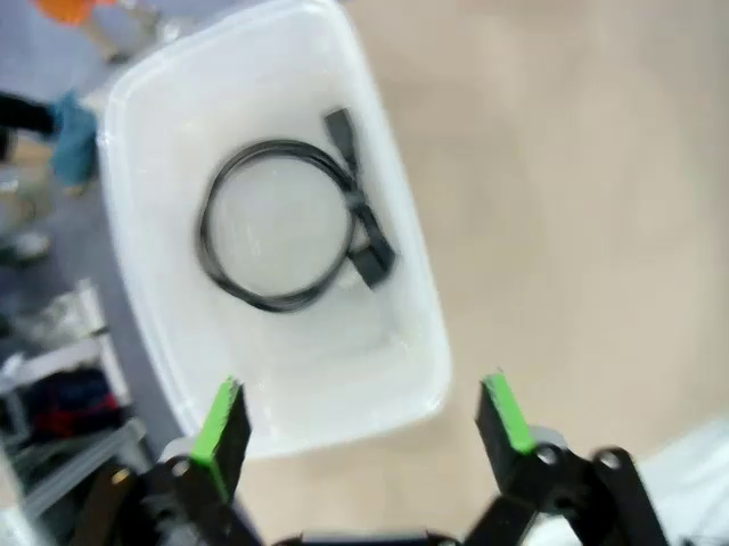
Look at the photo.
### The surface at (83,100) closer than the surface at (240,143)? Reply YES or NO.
NO

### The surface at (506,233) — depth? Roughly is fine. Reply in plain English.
The depth is 15 inches.

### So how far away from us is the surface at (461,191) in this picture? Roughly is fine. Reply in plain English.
I'd say 15 inches.

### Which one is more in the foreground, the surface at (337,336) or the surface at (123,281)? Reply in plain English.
Going with the surface at (337,336).

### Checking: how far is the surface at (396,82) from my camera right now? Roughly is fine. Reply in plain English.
14 inches.

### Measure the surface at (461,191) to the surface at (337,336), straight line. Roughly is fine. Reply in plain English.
Roughly 7 inches.

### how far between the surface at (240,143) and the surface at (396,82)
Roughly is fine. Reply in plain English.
It comes to 6 inches.

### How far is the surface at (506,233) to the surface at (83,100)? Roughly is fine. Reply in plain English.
Close to 67 inches.

